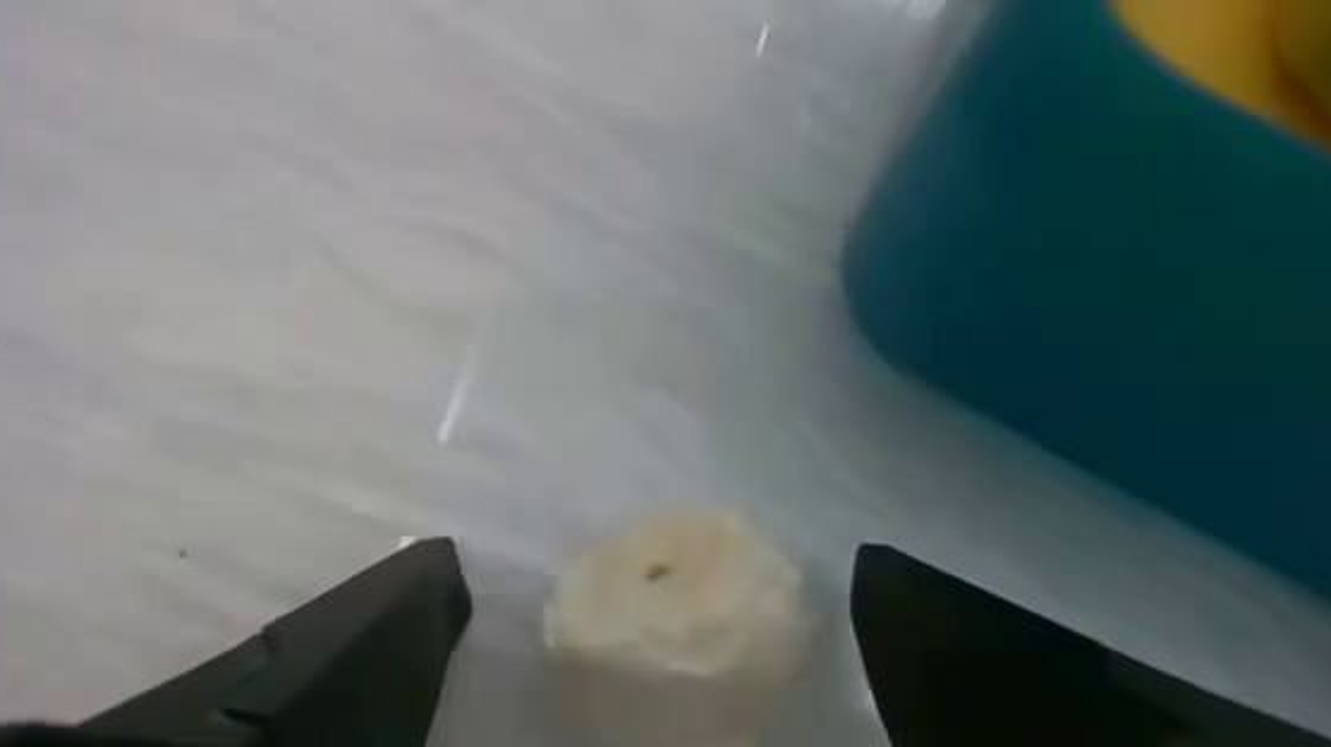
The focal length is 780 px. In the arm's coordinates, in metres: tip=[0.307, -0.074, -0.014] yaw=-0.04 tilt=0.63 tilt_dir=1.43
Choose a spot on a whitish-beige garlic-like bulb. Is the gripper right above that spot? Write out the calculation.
Whitish-beige garlic-like bulb: at (671, 609)
Spot straight below the gripper: (660, 565)
Error right in the image ≈ -0.002 m
Error up in the image ≈ -0.007 m
Image right, in the arm's axes = (cos(yaw), sin(yaw)) = (cos(-0.04), sin(-0.04)) = (0.999, -0.040)
Image up, in the arm's axes = (-sin(yaw), cos(yaw)) = (0.040, 0.999)
Move = error right × image right + error up × image up = -0.002 × (0.999, -0.040) + (-0.007) × (0.040, 0.999) = (-0.002, -0.007) m
New position = tip + move = (0.307, -0.074) + (-0.002, -0.007) = (0.305, -0.081) m
Length of the move = √((-0.002)² + (-0.007)²) = 0.007 m
Lined up (within 0.02 m)? 0.007 < 0.02, so yes
